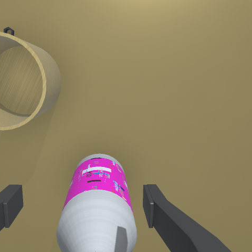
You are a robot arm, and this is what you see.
Prompt: Is the gripper currently to the right of the mug, so that it must move left?
Response: Yes

Prompt: sideways move needed to align with the nut? Round it. Tell me briefly.
Response: It comes to 4 inches to the left.

Prompt: How far ahead of the fingertips, along the gripper's axis, is the mug? Round it. Tell me briefly.
Response: 6 inches in the pointing direction.

Prompt: How far away is the bottle from the hand's fingertips? Round it. Tell me briefly.
Response: 2 inches, roughly.

Prompt: How far is it, along the gripper's heading, from the fingertips to the nut? Round it. Tell me briefly.
Response: About 6 inches.

